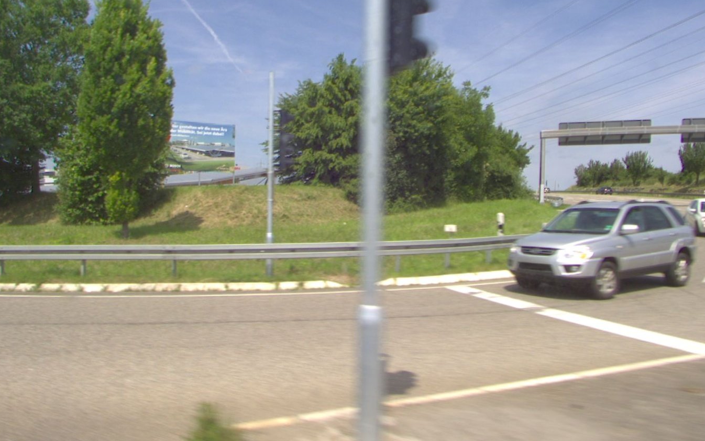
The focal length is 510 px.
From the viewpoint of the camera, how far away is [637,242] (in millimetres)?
9826

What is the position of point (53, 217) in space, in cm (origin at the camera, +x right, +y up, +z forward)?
(-1504, 14, 2512)

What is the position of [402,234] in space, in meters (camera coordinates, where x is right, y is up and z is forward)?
(1.81, -0.48, 18.98)

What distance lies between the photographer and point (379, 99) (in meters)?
2.88

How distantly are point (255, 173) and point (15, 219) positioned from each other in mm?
24883

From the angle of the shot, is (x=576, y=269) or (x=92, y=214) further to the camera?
(x=92, y=214)

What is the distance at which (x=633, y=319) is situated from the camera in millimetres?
7800

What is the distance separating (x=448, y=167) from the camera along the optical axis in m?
35.7

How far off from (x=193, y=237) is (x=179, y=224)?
3659 mm

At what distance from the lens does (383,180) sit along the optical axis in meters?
3.02

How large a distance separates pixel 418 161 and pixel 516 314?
2243 centimetres

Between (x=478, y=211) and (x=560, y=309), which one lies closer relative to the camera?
(x=560, y=309)

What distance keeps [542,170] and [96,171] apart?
38.0 m

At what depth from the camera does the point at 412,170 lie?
2930 centimetres

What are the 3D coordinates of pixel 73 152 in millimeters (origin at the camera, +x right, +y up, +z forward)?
(-11970, 2811, 21454)

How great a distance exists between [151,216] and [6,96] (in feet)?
29.1

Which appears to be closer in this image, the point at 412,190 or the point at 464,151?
the point at 412,190

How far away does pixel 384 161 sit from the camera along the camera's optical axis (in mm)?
2934

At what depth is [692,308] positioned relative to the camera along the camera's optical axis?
8.61 m

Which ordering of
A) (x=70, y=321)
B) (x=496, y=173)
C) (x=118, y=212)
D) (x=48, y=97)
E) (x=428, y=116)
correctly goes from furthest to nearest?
1. (x=496, y=173)
2. (x=428, y=116)
3. (x=48, y=97)
4. (x=118, y=212)
5. (x=70, y=321)

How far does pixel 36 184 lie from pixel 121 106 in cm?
1836

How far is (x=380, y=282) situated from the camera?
9.43 feet

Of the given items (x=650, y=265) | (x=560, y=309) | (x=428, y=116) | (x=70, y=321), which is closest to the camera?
(x=70, y=321)
